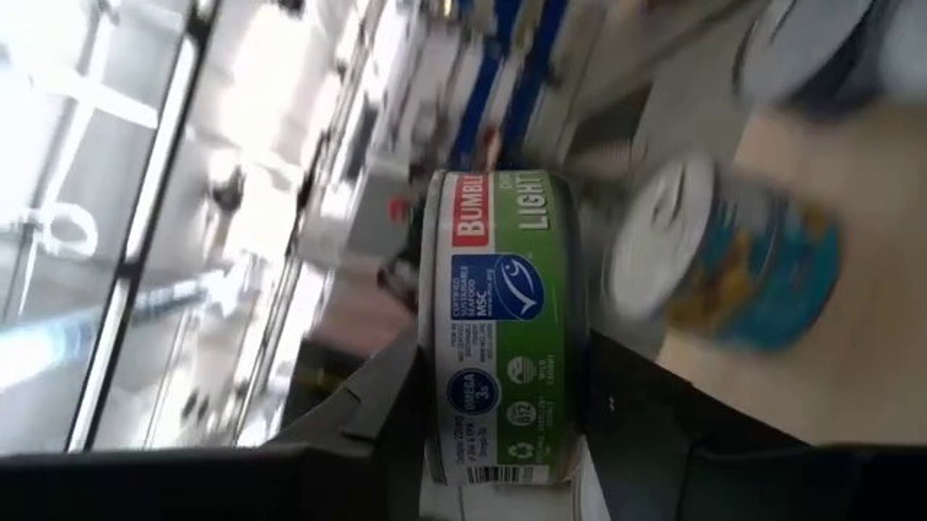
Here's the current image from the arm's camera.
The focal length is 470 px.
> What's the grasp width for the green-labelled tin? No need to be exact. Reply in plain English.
Edge to edge, the green-labelled tin spans 31mm.
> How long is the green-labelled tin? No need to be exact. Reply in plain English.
The span of the green-labelled tin along its longest direction is 69mm.
